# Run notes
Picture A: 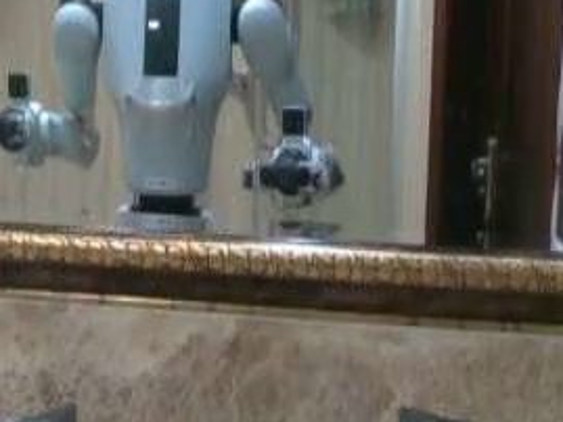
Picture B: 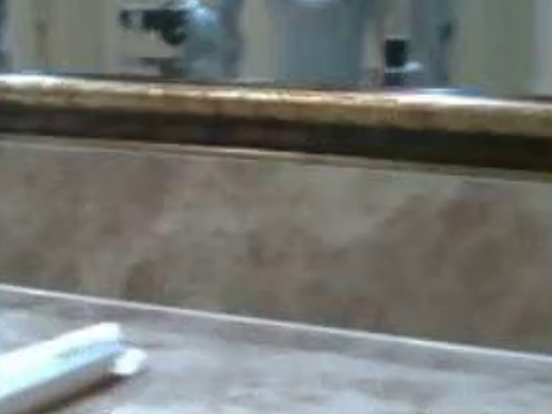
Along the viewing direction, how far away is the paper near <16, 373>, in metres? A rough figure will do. 0.4
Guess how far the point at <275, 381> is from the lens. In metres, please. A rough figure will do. 0.5
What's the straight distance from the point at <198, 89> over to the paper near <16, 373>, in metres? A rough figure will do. 0.3
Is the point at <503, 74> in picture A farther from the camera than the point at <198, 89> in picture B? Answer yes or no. yes
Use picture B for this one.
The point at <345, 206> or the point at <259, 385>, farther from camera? point at <345, 206>
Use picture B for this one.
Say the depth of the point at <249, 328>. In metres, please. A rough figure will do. 0.6
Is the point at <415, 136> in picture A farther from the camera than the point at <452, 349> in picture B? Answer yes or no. yes
